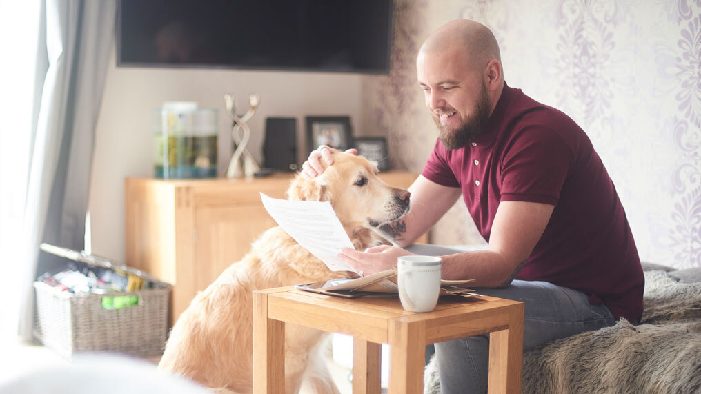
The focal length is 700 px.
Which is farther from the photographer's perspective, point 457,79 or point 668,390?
point 457,79

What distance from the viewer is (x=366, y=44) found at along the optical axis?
12.2ft

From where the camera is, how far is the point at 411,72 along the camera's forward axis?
379 centimetres

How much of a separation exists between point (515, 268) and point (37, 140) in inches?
91.0

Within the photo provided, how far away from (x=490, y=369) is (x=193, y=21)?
246 cm

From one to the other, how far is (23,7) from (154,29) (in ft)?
1.88

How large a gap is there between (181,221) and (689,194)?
201cm

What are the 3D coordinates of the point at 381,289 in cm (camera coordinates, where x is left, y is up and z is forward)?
(-6, -18, 133)

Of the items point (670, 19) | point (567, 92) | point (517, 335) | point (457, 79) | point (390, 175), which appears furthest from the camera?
point (390, 175)

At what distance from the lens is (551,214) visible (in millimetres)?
1710

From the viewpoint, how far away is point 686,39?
246 cm

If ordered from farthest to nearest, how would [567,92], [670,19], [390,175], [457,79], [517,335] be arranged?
[390,175], [567,92], [670,19], [457,79], [517,335]

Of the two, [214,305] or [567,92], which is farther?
[567,92]

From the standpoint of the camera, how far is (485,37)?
1773 mm

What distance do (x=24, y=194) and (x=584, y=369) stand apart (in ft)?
8.32

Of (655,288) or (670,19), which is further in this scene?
(670,19)

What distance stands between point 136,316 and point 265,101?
139 cm

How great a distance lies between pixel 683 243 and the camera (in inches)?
101

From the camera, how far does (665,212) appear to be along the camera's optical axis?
2619mm

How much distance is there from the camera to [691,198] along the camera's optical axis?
2.51 metres

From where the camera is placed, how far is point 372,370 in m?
1.56

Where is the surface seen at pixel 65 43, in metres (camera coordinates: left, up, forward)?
(1.24, 0.67, 3.06)

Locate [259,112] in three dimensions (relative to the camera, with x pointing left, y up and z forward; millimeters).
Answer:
(490, 459, 3799)
